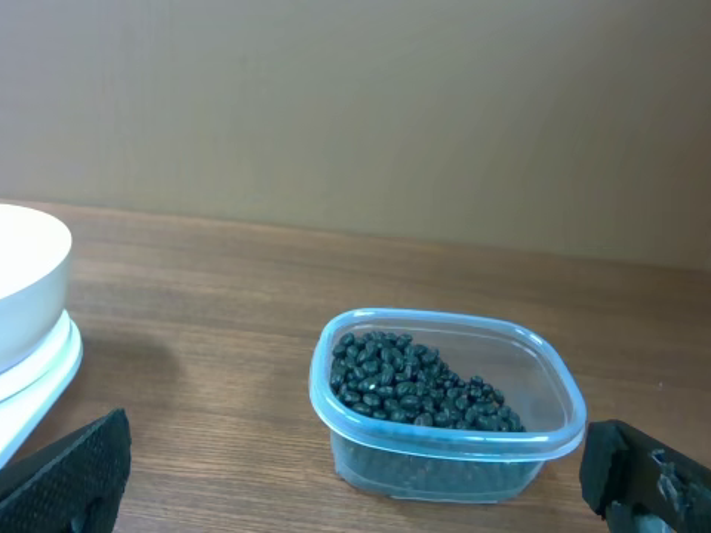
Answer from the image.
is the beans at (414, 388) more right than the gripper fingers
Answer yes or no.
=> yes
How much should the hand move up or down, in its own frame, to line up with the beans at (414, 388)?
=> down: 4.7 inches
